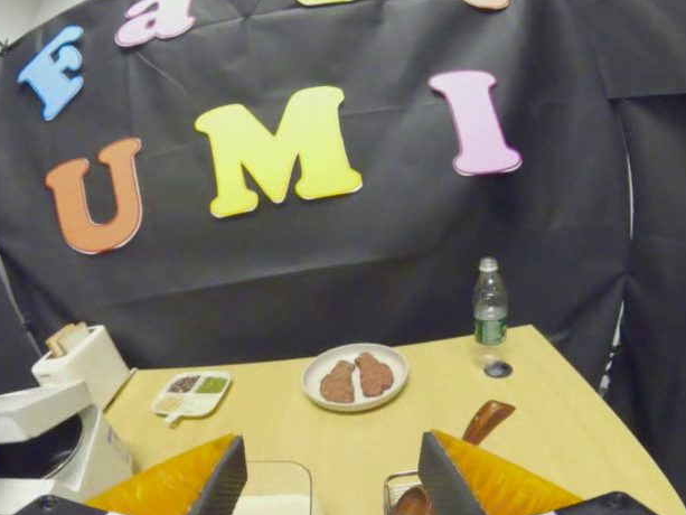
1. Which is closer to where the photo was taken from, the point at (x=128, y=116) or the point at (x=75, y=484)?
the point at (x=75, y=484)
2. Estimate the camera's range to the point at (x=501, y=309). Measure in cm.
~57.8 cm
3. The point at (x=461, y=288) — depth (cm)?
~84.3 cm
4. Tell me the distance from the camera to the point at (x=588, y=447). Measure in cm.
~34.7 cm
